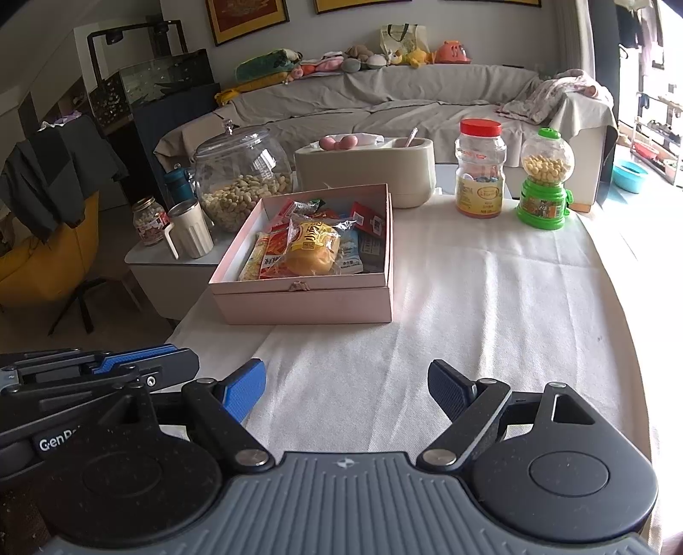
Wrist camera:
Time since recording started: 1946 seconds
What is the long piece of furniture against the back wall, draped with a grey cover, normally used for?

It is a sofa, normally used for sitting or lounging on.

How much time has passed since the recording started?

1946 seconds have passed since the recording started.

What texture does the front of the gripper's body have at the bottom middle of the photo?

It has a ribbed texture made of parallel ridges.

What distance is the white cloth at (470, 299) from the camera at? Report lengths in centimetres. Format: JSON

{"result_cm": 33.7}

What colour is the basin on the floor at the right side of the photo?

The basin is blue.

